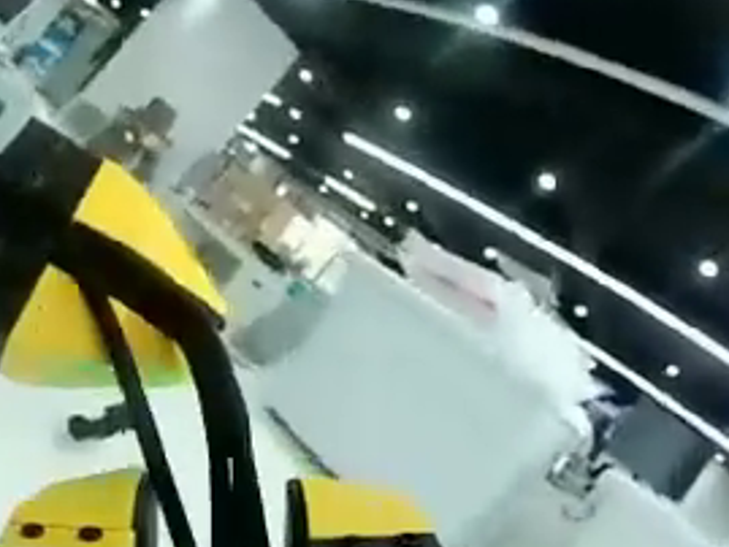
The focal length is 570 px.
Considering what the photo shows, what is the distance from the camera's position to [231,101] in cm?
495.9

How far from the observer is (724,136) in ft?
9.195

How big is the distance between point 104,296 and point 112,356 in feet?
0.044

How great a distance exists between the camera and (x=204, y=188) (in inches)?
170.00

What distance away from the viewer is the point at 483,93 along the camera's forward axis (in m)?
4.262

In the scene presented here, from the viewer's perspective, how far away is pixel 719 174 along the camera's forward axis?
10.086 feet

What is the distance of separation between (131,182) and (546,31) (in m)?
3.483

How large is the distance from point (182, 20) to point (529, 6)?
10.077 feet

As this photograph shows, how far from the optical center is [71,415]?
36.5 centimetres

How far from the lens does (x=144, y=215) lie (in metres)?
0.130

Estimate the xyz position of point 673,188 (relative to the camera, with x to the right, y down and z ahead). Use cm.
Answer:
(216.8, -49.8, 352.4)

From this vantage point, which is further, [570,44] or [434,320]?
[570,44]

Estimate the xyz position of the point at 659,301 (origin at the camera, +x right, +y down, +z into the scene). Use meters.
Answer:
(2.748, 0.336, 4.792)

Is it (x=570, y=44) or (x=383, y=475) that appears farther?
(x=570, y=44)

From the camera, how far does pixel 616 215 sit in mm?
4307

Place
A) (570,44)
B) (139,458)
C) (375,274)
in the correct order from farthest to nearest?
(570,44) > (375,274) > (139,458)

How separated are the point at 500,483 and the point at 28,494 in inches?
21.84

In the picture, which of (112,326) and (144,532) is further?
(112,326)

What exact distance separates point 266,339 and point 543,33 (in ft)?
8.018

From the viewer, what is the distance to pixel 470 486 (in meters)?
0.681

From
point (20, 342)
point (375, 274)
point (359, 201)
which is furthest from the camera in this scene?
point (359, 201)

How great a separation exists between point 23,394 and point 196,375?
0.331 m

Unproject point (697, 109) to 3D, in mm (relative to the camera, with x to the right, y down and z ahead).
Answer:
(1717, -727, 2442)
